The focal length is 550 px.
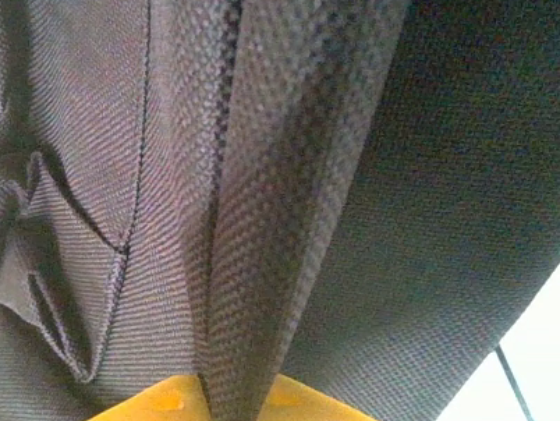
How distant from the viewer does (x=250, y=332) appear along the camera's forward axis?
73mm

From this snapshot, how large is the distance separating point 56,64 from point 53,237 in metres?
0.06

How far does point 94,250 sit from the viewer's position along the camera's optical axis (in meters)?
0.17

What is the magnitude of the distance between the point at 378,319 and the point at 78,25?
11.5 centimetres

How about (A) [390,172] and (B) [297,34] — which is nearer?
(B) [297,34]

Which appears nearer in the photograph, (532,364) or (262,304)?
(262,304)

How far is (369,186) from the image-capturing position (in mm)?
120

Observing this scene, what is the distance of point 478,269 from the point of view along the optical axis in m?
0.12

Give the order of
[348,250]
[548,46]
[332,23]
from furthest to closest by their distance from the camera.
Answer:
[348,250]
[548,46]
[332,23]

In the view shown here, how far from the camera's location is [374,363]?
0.13 m

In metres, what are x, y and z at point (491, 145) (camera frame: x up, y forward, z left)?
(0.013, 0.112, -0.041)

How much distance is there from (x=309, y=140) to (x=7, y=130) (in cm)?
15.2

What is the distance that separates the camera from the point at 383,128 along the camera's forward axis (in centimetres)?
11.6

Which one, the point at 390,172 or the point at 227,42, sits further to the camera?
the point at 390,172

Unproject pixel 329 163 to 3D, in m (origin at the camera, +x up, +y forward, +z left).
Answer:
(0.005, 0.064, -0.005)

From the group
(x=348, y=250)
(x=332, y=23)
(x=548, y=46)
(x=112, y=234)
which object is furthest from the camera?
(x=112, y=234)

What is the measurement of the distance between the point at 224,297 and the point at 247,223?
1.1 cm

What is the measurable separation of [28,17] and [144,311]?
0.317ft

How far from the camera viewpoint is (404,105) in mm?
113

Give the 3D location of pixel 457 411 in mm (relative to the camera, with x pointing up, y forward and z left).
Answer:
(-55, 157, -48)

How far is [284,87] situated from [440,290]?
0.08 m

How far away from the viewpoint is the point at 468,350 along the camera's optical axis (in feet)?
0.42

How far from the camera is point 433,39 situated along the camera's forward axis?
0.11 meters
